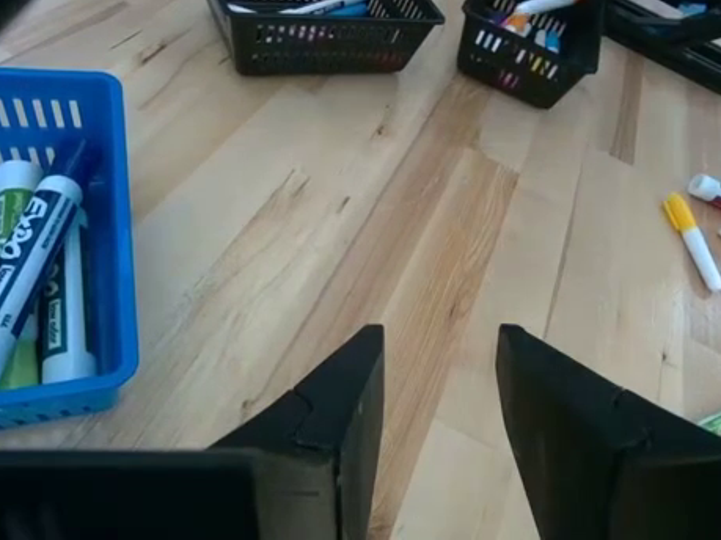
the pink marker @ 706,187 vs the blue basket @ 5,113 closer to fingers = The blue basket
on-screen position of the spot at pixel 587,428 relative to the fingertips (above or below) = Below
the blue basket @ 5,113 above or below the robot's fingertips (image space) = Above
